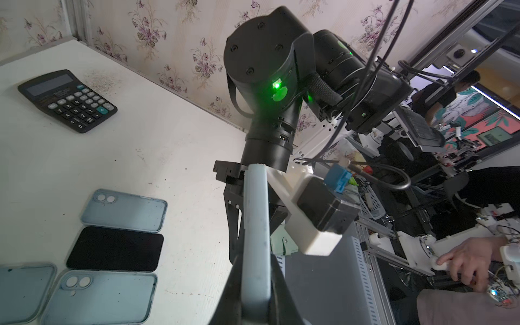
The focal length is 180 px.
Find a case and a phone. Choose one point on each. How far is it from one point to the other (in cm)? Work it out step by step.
Case: at (134, 212), depth ≈ 41.7 cm
Phone: at (107, 248), depth ≈ 35.7 cm
Offset across the image ≈ 5.2 cm
Depth offset = 41.7 − 35.7 = 6.0 cm
Straight-line distance = √(offset across the image² + depth offset²) = √(5.2² + 6.0²) = 7.9 cm
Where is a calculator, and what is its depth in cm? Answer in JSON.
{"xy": [58, 94], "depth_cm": 45.3}
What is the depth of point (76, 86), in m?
0.48
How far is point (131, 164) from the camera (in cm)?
47.4
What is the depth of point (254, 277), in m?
0.07
